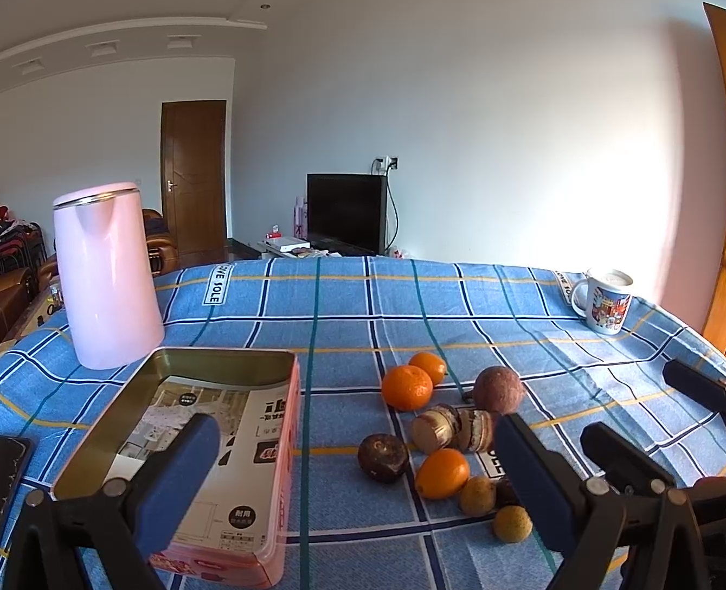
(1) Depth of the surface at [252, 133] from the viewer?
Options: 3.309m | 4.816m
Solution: 3.309m
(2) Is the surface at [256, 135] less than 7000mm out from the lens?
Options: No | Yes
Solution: Yes
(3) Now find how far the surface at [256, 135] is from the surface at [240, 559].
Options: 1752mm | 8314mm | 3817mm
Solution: 3817mm
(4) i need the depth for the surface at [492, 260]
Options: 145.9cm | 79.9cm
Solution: 145.9cm
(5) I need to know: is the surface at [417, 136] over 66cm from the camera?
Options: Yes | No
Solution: Yes
